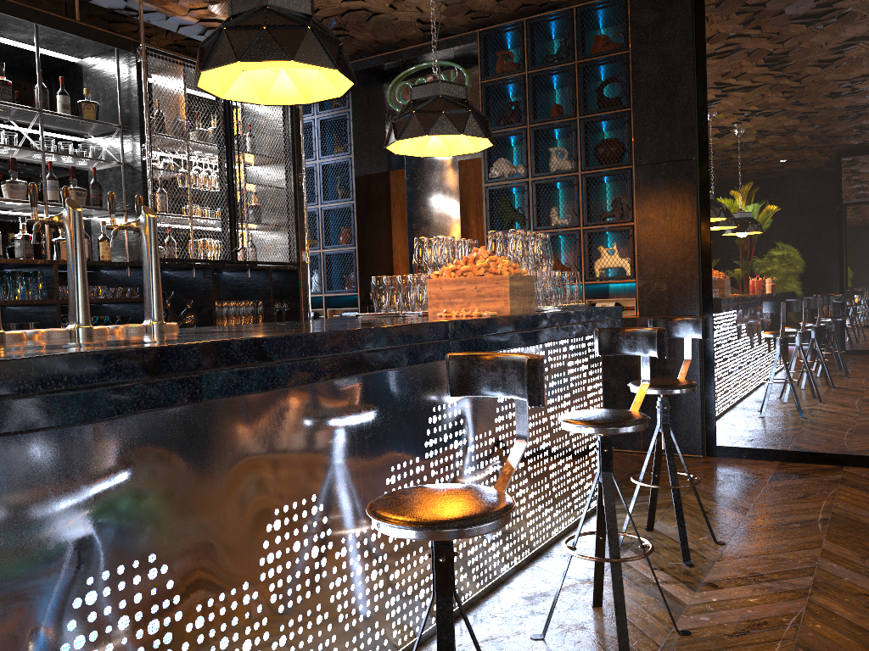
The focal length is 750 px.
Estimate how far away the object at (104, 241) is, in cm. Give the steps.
Edge pixels: (103, 220), (105, 261)
Actual size ≈ 28.1 cm
Apparent size = sqrt((105 - 103)^2 + (261 - 220)^2) = 41 px
Depth = focal length * actual size / apparent size = 750 * 28.1 / 41 = 514.0 cm
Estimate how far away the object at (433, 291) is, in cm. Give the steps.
Edge pixels: (433, 273), (435, 315)
Actual size ≈ 21.8 cm
Apparent size = sqrt((435 - 433)^2 + (315 - 273)^2) = 42 px
Depth = focal length * actual size / apparent size = 750 * 21.8 / 42 = 389.3 cm
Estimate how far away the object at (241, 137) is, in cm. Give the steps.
Edge pixels: (242, 122), (245, 157)
Actual size ≈ 29.3 cm
Apparent size = sqrt((245 - 242)^2 + (157 - 122)^2) = 35 px
Depth = focal length * actual size / apparent size = 750 * 29.3 / 35 = 627.9 cm
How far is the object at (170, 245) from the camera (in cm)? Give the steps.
Edge pixels: (170, 227), (170, 258)
Actual size ≈ 23.8 cm
Apparent size = 258 - 227 = 31 px
Depth = focal length * actual size / apparent size = 750 * 23.8 / 31 = 575.8 cm
